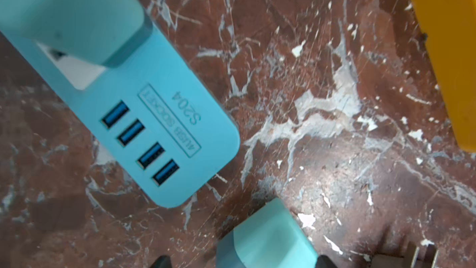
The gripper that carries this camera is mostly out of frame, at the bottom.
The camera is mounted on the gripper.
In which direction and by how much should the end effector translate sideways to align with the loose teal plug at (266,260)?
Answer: right 1.2 cm
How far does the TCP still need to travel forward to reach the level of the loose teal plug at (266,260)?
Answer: 1.5 cm
